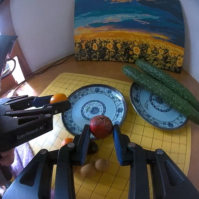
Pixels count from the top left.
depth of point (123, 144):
7 centimeters
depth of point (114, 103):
22 centimeters
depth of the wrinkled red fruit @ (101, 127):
10 centimeters
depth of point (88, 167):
12 centimeters
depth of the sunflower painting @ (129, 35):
29 centimeters
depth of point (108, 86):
24 centimeters
